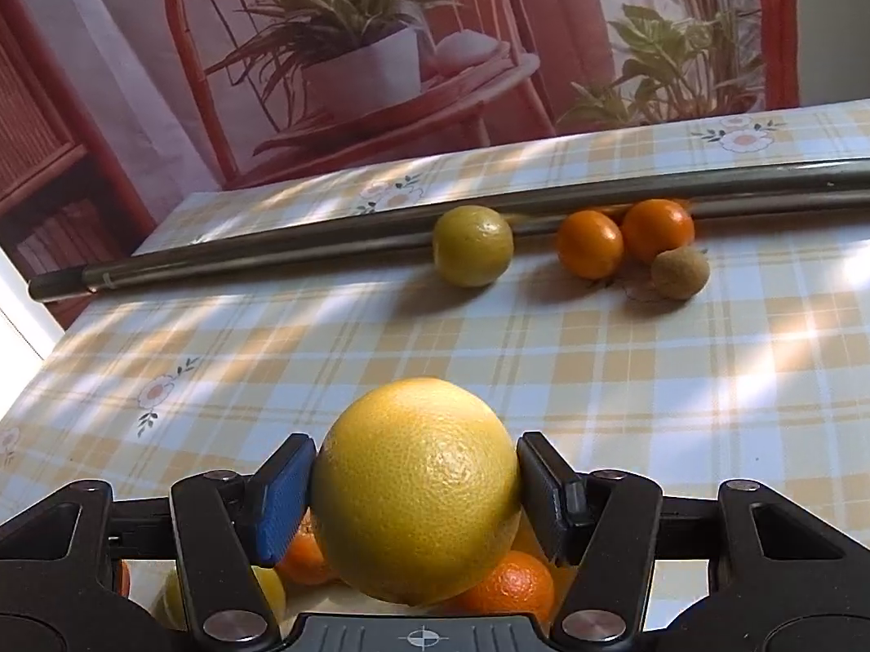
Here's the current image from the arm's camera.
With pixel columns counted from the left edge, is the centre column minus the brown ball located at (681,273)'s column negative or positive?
negative

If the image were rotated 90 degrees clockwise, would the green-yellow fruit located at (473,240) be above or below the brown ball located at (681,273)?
above

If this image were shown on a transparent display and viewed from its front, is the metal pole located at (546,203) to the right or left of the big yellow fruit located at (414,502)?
right

